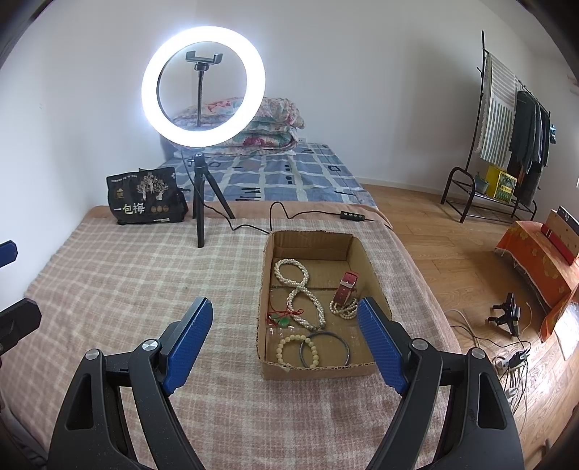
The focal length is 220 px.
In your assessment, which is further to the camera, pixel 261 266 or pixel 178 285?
pixel 261 266

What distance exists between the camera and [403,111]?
1.333m

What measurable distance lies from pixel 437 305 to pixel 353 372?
265 millimetres

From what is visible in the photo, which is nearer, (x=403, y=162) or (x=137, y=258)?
(x=137, y=258)

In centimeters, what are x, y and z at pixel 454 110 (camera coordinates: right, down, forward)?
(145.7, -111.3, 124.1)

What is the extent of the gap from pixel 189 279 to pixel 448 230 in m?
1.525

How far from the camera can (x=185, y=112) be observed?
92.8 cm

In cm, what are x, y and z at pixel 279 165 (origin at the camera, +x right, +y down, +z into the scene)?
(-2.6, -34.3, 98.3)

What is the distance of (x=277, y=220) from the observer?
0.552 m

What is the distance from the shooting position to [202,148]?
405 millimetres

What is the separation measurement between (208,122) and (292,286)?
1.007 metres

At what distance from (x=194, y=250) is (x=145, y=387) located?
0.428 meters

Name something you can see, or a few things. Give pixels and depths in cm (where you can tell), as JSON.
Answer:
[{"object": "tripod", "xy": [200, 175], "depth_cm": 44.1}, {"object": "plaid blanket", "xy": [126, 275], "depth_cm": 36.4}, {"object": "shallow cardboard box", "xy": [269, 369], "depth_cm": 21.5}, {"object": "red-strapped watch", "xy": [345, 287], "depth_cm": 30.9}, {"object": "pearl bracelet", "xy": [343, 309]}, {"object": "pale bead bracelet", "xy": [297, 350]}]

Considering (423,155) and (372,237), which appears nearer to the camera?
(372,237)

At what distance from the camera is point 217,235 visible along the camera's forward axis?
492 mm

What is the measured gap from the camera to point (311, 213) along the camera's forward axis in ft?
1.940

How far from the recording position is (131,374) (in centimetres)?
5.1

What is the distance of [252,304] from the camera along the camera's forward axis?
1.127 ft
